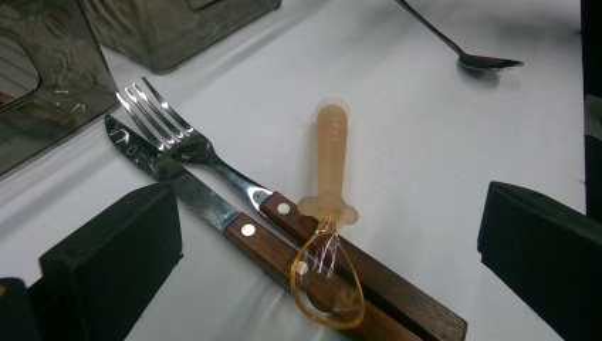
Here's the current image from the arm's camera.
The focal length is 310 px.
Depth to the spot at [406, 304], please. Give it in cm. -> 11.9
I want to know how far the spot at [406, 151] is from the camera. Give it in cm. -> 18.8
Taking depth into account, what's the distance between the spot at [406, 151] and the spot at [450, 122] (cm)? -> 4.7
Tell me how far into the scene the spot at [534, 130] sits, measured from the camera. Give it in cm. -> 21.1
